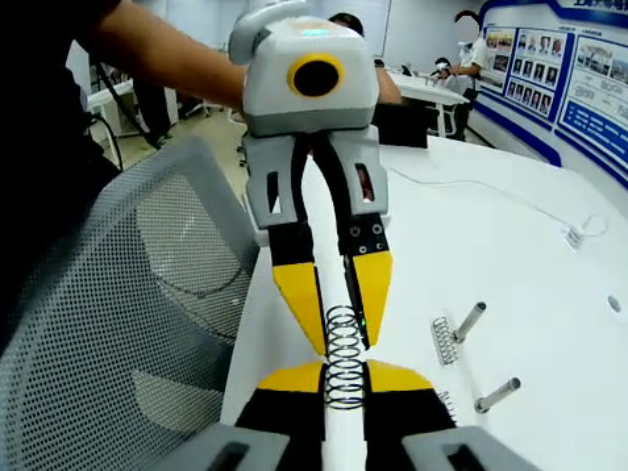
Distance from the spot at pixel <137, 258> to the spot at pixel <547, 211>?
Options: 0.758 m | 0.353 m
0.758 m
What is the depth value of the spot at pixel <547, 211>?
Options: 0.242 m | 0.480 m
0.480 m
I'd like the distance from the camera to the spot at pixel <420, 319>.
Options: 0.277 m | 0.155 m | 0.087 m | 0.048 m
0.277 m
Could you estimate how far the spot at pixel <418, 50> is from the camera?
Options: 3.590 m | 5.979 m | 2.156 m
3.590 m
I'm trying to tell which is farther from the camera, the spot at pixel <227, 9> or the spot at pixel <223, 444>.
Options: the spot at pixel <227, 9> | the spot at pixel <223, 444>
the spot at pixel <227, 9>
